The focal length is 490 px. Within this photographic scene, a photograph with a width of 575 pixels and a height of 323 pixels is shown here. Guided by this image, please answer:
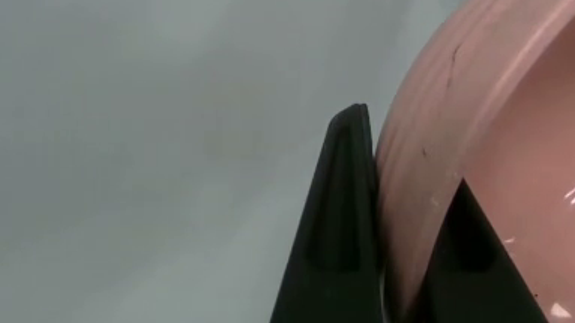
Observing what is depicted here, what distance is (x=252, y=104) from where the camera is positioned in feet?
0.67

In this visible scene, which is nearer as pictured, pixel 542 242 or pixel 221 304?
pixel 542 242

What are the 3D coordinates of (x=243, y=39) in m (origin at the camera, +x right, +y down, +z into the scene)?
(-0.015, -0.043, 0.179)

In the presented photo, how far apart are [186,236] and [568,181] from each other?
0.510 ft

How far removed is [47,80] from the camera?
5.55 inches

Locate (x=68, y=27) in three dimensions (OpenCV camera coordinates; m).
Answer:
(-0.056, -0.035, 0.136)

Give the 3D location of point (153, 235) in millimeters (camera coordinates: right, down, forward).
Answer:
(-53, 29, 207)

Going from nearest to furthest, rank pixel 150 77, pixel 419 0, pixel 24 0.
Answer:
pixel 24 0 < pixel 150 77 < pixel 419 0

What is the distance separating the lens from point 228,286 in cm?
27.4

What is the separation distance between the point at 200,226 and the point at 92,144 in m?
0.07

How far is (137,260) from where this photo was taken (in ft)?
0.69

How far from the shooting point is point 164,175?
0.632ft

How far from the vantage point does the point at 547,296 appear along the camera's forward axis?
5.42 inches

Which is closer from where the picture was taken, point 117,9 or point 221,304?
point 117,9

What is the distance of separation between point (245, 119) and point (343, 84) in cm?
5.9

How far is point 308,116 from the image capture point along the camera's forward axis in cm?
23.4

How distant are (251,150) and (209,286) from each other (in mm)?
82

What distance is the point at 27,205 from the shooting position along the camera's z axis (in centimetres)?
16.0

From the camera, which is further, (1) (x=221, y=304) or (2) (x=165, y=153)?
(1) (x=221, y=304)

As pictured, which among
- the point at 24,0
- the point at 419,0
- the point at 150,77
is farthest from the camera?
the point at 419,0

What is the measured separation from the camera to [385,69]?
260mm

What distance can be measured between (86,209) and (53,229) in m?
0.01
